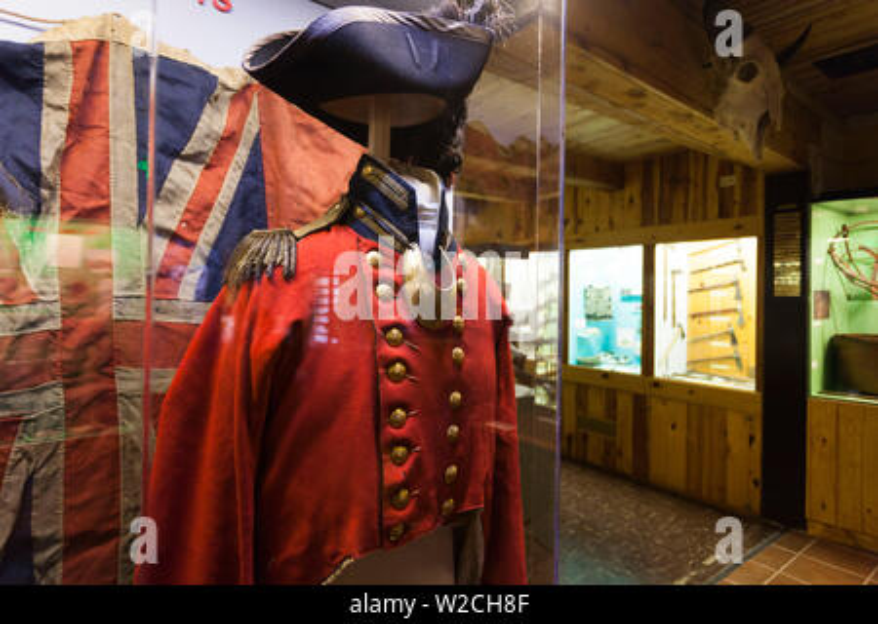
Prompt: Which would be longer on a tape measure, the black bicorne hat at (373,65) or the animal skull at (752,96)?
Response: The animal skull.

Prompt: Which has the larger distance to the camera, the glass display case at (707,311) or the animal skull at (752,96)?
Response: The glass display case.

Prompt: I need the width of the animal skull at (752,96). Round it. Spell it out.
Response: Twenty-six centimetres.

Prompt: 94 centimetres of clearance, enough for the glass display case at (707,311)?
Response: Yes.

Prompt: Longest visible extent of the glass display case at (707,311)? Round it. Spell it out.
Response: One hundred two centimetres.

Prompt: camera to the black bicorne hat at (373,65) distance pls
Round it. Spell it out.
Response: Eighty-seven centimetres.

